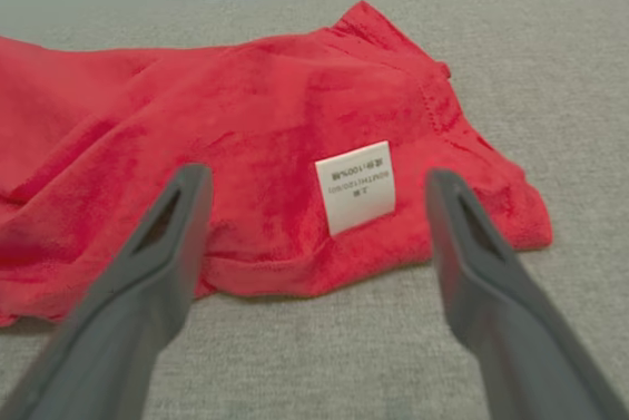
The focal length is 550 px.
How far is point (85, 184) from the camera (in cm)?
17.5
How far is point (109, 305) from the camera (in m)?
0.074
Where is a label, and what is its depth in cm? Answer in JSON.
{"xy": [354, 187], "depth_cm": 18.3}
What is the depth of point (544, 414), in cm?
6.4
